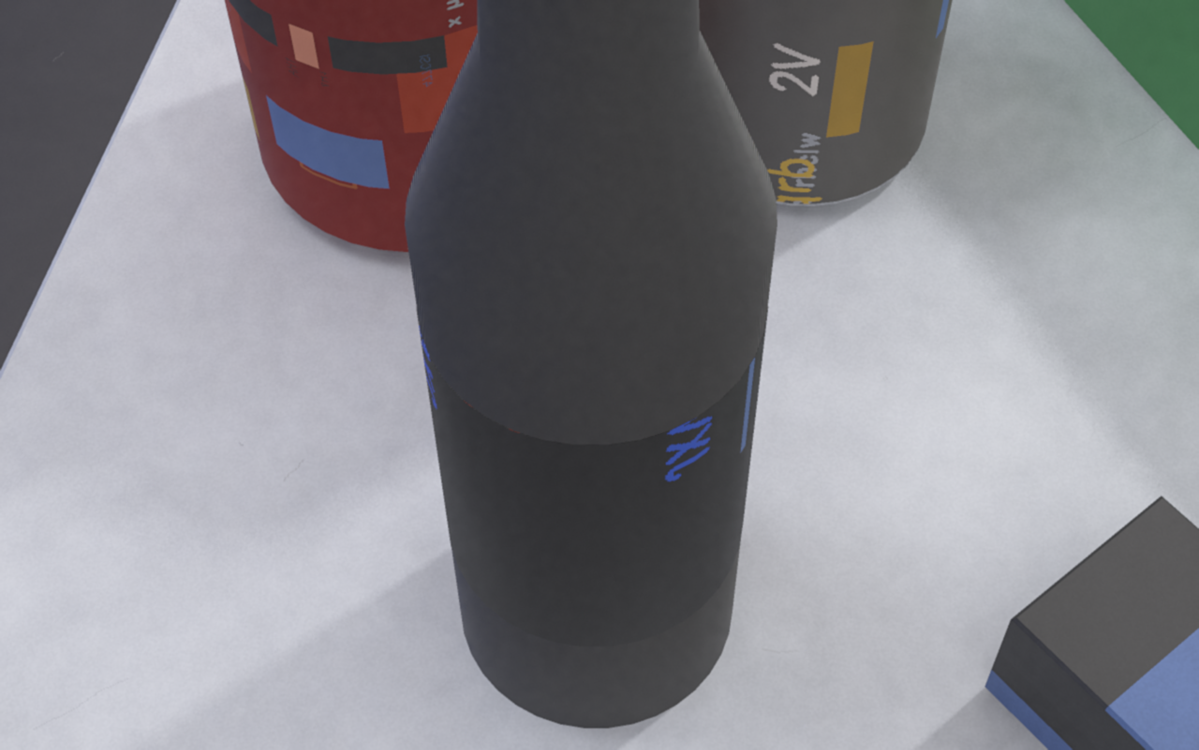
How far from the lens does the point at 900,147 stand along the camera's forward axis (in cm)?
47.7

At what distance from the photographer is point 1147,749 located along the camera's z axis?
371 millimetres

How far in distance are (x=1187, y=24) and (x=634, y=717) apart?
0.730 feet

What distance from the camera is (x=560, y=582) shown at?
0.355 meters

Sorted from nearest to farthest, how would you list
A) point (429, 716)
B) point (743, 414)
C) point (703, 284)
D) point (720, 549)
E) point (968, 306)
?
point (703, 284) < point (743, 414) < point (720, 549) < point (429, 716) < point (968, 306)

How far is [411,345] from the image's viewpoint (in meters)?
0.464

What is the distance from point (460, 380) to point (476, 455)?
0.070ft

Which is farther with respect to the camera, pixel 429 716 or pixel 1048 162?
pixel 1048 162

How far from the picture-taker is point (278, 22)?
415mm

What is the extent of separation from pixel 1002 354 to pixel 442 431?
0.174 meters

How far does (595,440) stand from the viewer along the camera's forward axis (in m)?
0.312

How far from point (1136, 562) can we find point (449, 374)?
0.158 metres

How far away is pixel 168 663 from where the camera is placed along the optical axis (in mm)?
418

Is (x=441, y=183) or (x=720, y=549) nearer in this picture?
(x=441, y=183)

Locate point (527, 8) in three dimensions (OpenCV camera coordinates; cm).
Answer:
(-0.9, -4.8, 25.4)

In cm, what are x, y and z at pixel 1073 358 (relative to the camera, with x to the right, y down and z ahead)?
(11.3, -0.4, 46.1)

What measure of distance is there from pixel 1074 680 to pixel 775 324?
0.124 m

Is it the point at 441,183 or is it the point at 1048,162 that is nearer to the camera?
the point at 441,183

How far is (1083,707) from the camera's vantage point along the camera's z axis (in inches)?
15.04

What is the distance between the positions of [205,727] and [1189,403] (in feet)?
0.776

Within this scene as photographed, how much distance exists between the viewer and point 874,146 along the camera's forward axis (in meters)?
0.468

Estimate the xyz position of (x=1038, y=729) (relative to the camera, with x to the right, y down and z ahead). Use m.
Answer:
(0.092, 0.074, 0.404)

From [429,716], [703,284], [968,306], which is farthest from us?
[968,306]
